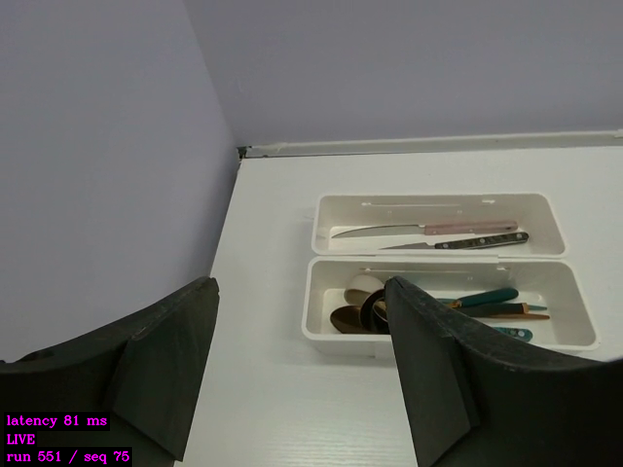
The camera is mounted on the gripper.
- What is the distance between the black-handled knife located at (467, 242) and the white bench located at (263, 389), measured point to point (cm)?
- roughly 29.8 centimeters
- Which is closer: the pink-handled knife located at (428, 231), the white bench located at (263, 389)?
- the white bench
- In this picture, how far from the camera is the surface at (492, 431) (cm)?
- roughly 6.4 centimeters
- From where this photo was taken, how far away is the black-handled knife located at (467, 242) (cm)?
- roughly 47.3 centimeters
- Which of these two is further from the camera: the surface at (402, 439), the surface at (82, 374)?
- the surface at (402, 439)
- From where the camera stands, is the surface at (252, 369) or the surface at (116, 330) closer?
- the surface at (116, 330)
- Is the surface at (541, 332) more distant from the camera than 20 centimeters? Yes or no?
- yes
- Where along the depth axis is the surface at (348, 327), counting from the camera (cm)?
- roughly 40.0 centimeters
